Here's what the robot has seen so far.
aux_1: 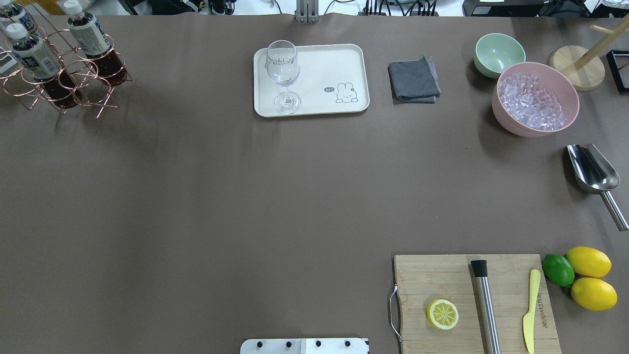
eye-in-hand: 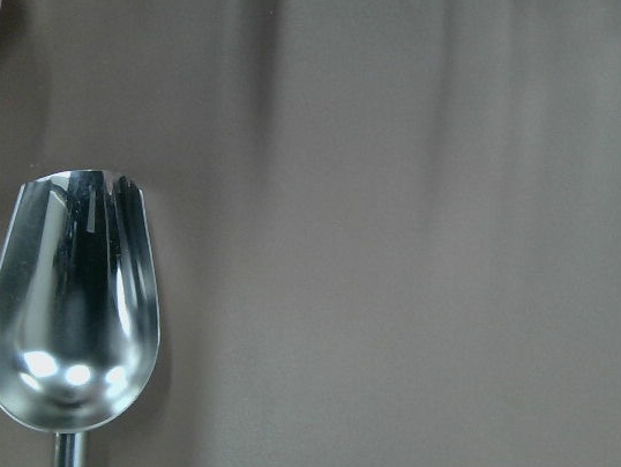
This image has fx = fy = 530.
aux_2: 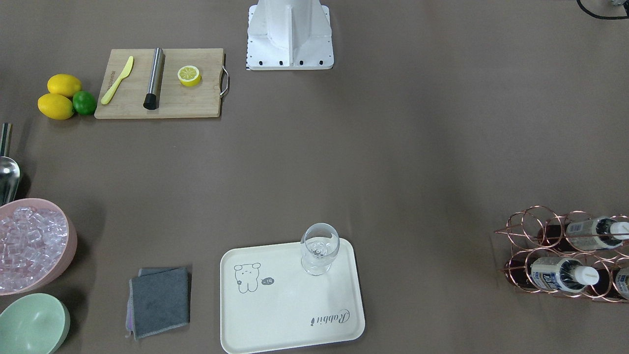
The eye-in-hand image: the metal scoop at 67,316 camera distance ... 30.1cm.
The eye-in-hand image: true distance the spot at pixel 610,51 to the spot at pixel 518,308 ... 17.0cm.
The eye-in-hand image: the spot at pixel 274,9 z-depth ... 32.8cm.
